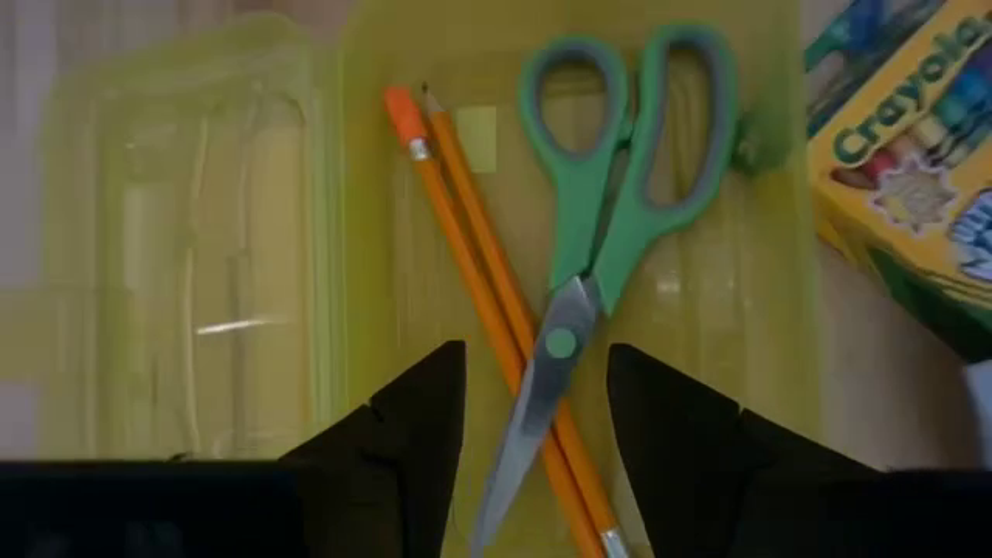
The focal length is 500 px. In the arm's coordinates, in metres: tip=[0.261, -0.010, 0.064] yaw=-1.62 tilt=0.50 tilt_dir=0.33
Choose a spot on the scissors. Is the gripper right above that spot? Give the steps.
Scissors: pixel (591, 273)
Spot straight below the gripper: (566, 361)
Error right in the image ≈ 0.010 m
Error up in the image ≈ 0.029 m
Image right, in the arm's axes = (cos(yaw), sin(yaw)) = (cos(-1.62), sin(-1.62)) = (-0.049, -0.999)
Image up, in the arm's axes = (-sin(yaw), cos(yaw)) = (0.999, -0.049)
Move = error right × image right + error up × image up = 0.010 × (-0.049, -0.999) + 0.029 × (0.999, -0.049) = (0.028, -0.011) m
New position = tip + move = (0.261, -0.010) + (0.028, -0.011) = (0.289, -0.021) m
Length of the move = √(0.028² + (-0.011)²) = 0.030 m
Lined up (within 0.02 m)? 0.030 ≥ 0.02, so no
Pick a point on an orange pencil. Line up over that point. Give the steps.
Orange pencil: pixel (405, 113)
Spot straight below the gripper: (566, 361)
Error right in the image ≈ -0.055 m
Error up in the image ≈ 0.088 m
Image right, in the arm's axes = (cos(yaw), sin(yaw)) = (cos(-1.62), sin(-1.62)) = (-0.049, -0.999)
Image up, in the arm's axes = (-sin(yaw), cos(yaw)) = (0.999, -0.049)
Move = error right × image right + error up × image up = -0.055 × (-0.049, -0.999) + 0.088 × (0.999, -0.049) = (0.091, 0.051) m
New position = tip + move = (0.261, -0.010) + (0.091, 0.051) = (0.352, 0.041) m
Length of the move = √(0.091² + 0.051²) = 0.104 m
Lined up before the move (within 0.02 m)? 0.104 ≥ 0.02, so no
